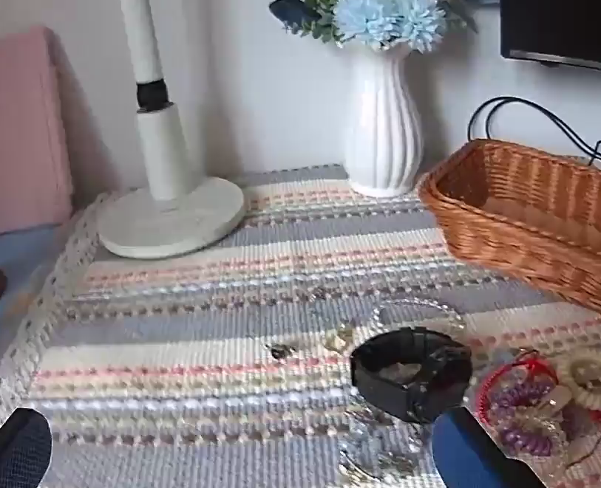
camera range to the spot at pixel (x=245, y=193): 0.519 m
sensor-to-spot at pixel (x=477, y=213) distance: 0.322 m
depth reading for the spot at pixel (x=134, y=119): 0.523 m
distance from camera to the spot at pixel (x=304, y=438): 0.242 m
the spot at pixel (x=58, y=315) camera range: 0.346 m
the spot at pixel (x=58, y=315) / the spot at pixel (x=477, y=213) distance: 0.349 m
